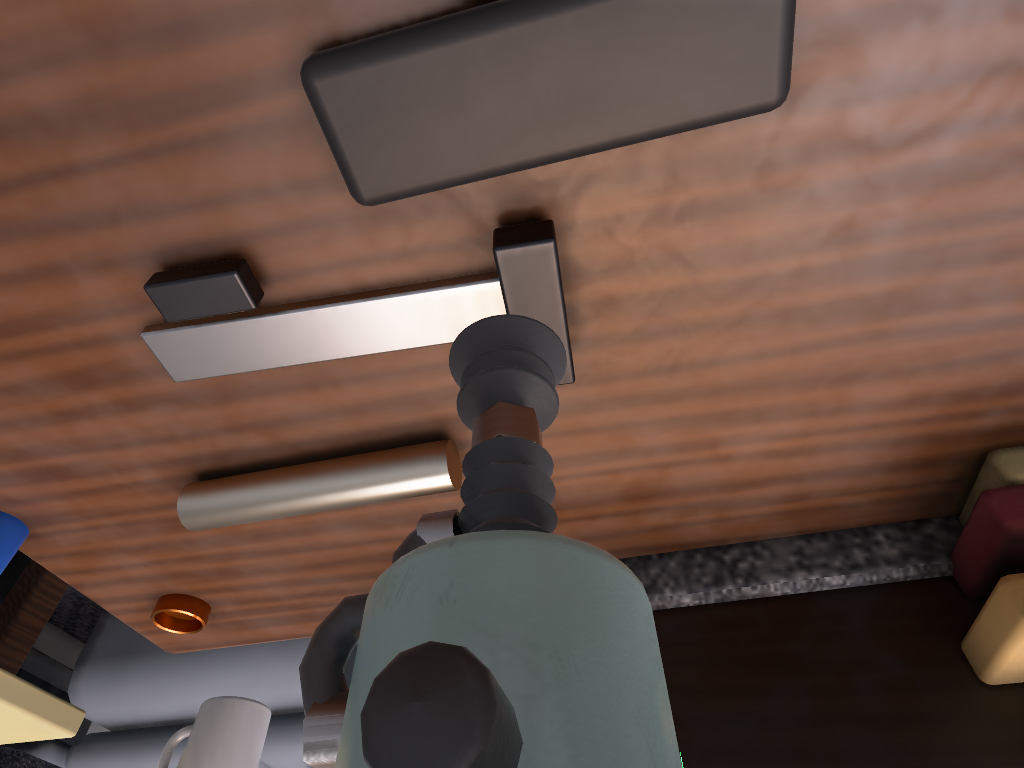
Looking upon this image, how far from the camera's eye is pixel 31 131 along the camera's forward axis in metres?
0.244

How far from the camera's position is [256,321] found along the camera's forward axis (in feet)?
0.979

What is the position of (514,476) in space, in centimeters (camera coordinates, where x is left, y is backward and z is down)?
(0.0, -9.4, 1.5)

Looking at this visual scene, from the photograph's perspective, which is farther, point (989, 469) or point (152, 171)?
point (989, 469)

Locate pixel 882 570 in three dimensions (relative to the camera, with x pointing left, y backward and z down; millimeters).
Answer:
(-259, -412, 131)

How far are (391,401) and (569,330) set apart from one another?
115 mm

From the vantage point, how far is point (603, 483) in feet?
1.316

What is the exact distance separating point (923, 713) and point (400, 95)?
0.442 meters

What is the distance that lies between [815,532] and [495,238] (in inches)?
13.58

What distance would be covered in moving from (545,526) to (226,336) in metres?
0.266

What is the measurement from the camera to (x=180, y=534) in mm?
439

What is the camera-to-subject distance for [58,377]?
335 mm

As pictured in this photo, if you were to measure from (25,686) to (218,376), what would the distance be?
548 mm

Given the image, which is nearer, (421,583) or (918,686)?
(421,583)

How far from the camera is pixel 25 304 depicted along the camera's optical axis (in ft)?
0.989

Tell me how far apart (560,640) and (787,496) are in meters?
0.401

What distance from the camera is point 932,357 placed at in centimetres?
32.8

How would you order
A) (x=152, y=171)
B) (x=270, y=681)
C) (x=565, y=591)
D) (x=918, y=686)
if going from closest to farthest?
(x=565, y=591) < (x=152, y=171) < (x=918, y=686) < (x=270, y=681)

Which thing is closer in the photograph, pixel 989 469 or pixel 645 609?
pixel 645 609

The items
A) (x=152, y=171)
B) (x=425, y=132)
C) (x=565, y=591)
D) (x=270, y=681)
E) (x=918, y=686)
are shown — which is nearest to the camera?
(x=565, y=591)

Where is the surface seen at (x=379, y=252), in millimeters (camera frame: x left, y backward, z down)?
(64, -283, -63)

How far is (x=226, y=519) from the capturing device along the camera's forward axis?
0.373 metres

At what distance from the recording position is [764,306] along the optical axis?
0.999 ft
